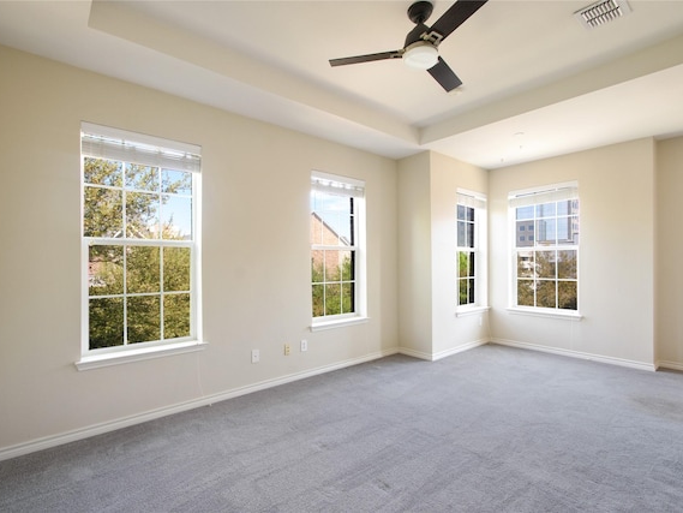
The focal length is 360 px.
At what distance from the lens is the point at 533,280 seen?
17.1 feet

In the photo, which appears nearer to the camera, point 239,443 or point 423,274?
point 239,443

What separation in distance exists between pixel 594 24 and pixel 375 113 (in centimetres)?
189

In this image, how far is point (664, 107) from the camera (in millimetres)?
3373

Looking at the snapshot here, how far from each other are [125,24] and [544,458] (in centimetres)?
382

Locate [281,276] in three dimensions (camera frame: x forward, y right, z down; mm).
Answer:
(3662, -618, 208)

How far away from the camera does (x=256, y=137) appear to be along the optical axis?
3.47m

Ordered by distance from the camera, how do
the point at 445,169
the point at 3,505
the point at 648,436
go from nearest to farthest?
1. the point at 3,505
2. the point at 648,436
3. the point at 445,169

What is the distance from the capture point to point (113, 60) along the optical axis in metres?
2.44

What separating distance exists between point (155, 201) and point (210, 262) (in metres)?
0.68

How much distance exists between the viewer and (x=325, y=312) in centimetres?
420

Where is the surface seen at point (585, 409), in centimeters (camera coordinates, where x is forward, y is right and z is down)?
(311, 205, 128)

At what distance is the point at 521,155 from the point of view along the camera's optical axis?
479cm

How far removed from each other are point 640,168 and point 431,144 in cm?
234

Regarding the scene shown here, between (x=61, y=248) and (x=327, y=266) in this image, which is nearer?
(x=61, y=248)

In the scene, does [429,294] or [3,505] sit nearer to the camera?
[3,505]

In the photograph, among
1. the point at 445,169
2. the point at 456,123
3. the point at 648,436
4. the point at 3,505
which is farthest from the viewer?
the point at 445,169

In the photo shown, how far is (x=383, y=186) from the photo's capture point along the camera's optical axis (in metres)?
4.75

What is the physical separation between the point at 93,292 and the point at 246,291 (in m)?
1.22

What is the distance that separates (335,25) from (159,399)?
10.1 ft

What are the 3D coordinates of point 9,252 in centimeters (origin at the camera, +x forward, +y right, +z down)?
(224, -214, -2)

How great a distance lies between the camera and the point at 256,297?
11.3 ft

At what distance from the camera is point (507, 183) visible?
17.4ft
